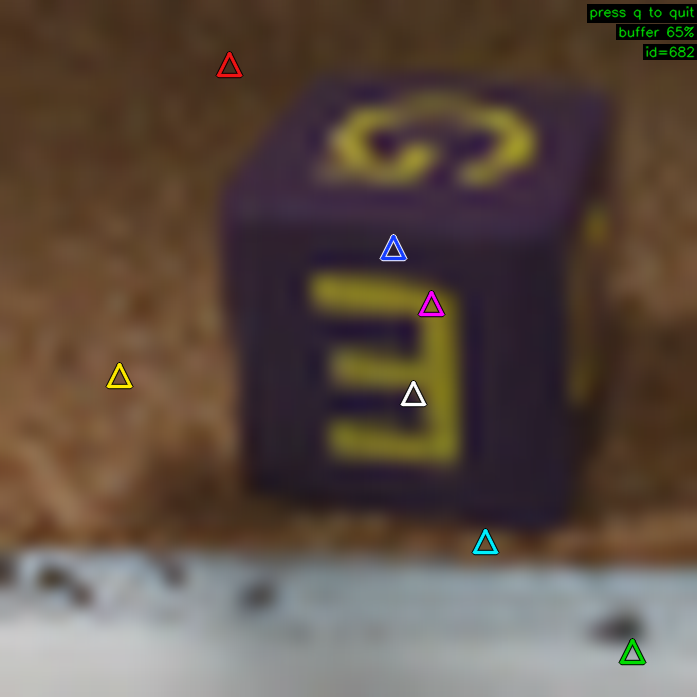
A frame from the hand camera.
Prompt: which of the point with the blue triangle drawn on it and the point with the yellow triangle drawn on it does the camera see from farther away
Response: the point with the yellow triangle drawn on it

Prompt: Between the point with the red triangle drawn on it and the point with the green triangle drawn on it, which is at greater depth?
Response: the point with the red triangle drawn on it

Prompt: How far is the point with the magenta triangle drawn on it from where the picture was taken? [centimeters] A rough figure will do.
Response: 19 cm

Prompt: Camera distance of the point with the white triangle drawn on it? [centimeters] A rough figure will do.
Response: 20 cm

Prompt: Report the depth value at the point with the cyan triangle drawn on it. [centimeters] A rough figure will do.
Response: 20 cm

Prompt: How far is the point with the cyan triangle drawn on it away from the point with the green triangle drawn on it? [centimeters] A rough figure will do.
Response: 2 cm

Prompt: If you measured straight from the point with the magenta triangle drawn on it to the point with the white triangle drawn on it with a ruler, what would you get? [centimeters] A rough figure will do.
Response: 1 cm

